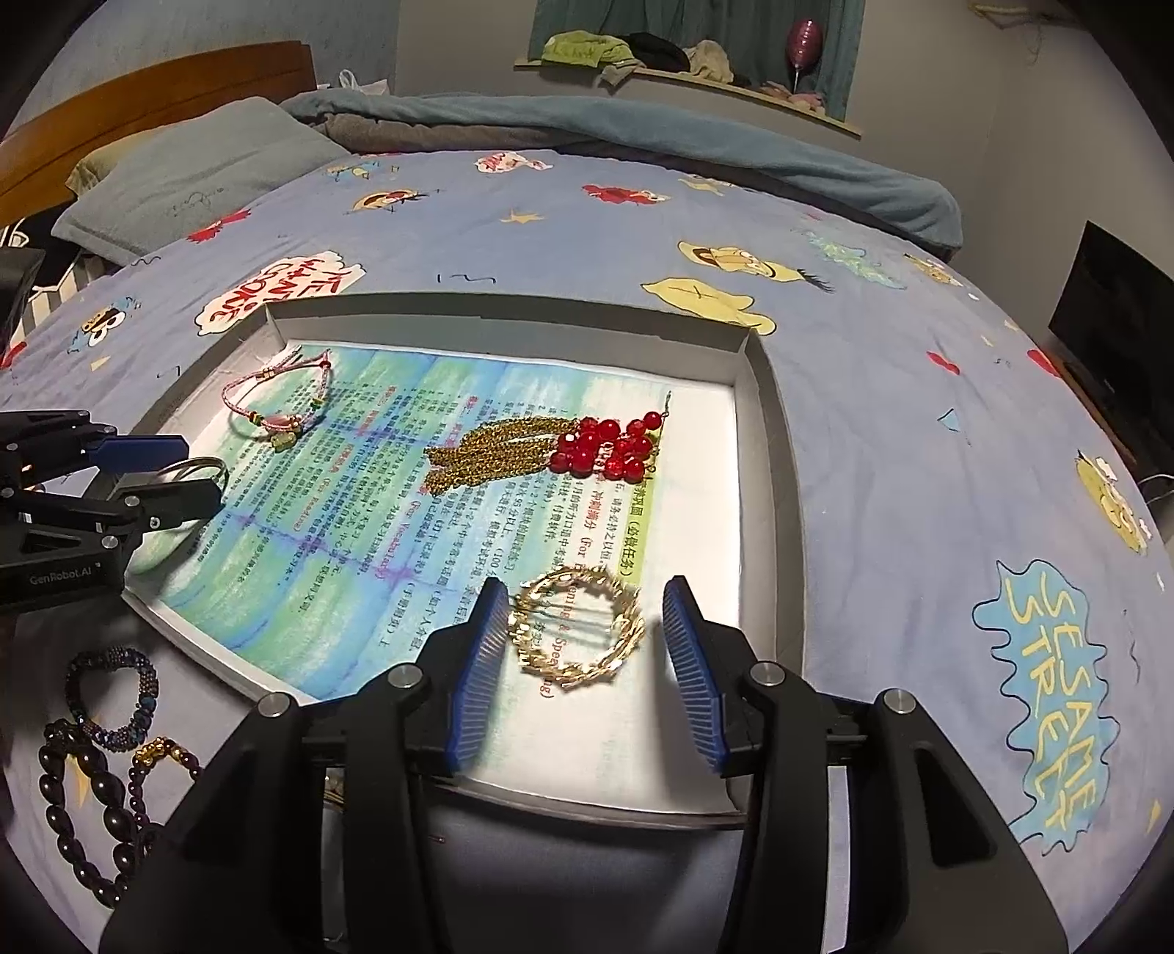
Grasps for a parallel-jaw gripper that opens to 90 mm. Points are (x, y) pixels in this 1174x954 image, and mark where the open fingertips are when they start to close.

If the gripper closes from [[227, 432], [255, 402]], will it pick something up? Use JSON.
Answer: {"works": true}

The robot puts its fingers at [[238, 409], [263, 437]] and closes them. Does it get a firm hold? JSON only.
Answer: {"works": false, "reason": "slips"}

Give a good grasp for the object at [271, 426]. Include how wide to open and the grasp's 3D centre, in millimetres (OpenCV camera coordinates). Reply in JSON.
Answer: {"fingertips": [[233, 440], [265, 407]], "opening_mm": 27, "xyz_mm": [-173, -30, 187]}

